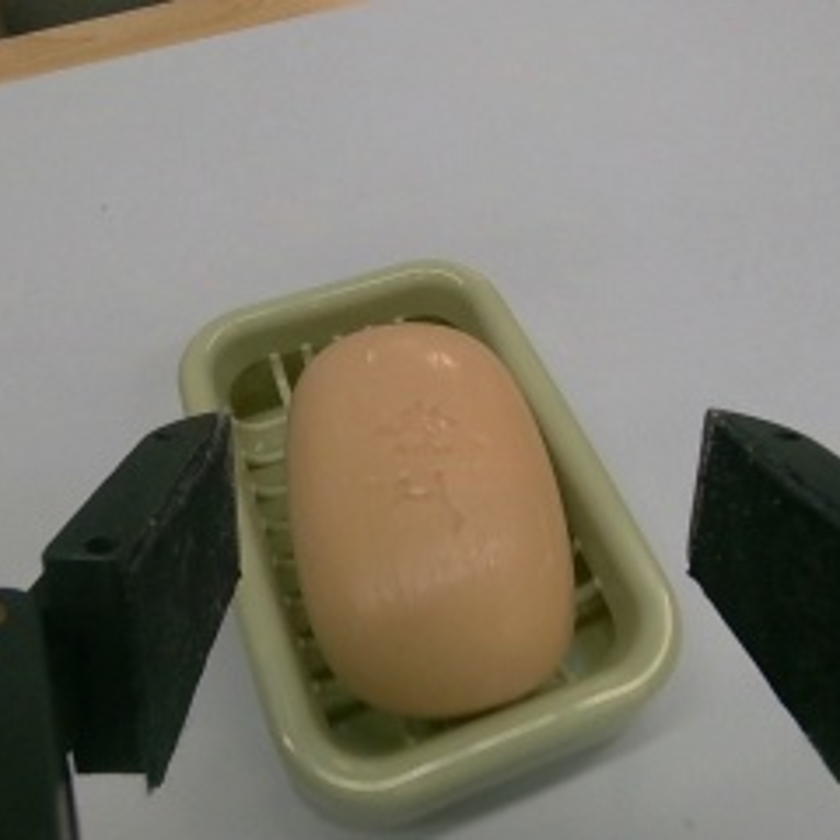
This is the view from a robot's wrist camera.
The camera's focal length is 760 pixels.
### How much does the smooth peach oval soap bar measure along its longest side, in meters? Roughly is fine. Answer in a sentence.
At its longest, the smooth peach oval soap bar measures roughly 0.08 m.

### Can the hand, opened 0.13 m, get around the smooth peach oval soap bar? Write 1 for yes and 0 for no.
1

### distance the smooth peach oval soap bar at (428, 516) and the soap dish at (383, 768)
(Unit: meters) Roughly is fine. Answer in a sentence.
Measured in 3D, the distance from the smooth peach oval soap bar at (428, 516) to the soap dish at (383, 768) is 0.05 m.

